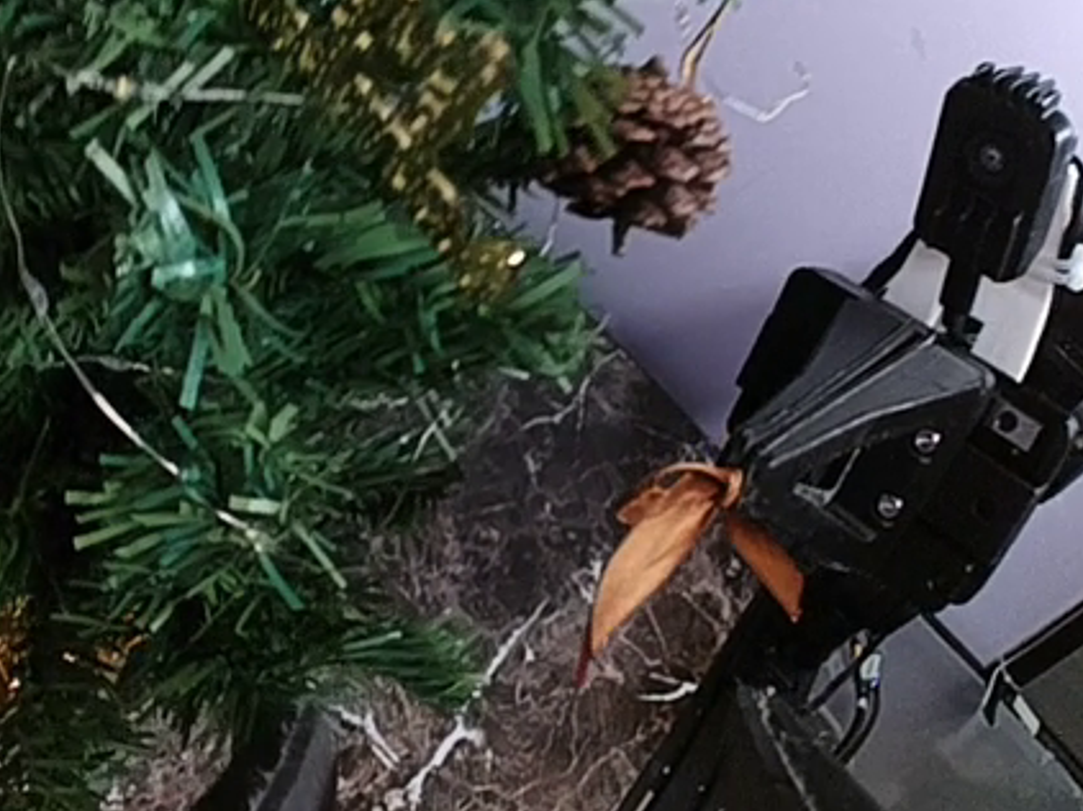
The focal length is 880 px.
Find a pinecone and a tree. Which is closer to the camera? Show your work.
Pinecone: pixel (653, 180), depth ≈ 16.1 cm
Tree: pixel (111, 304), depth ≈ 10.4 cm
Comparison: 10.4 < 16.1
Closer to the camera: tree
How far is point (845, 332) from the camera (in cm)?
22.5
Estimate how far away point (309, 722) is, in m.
0.085
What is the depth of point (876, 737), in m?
0.602
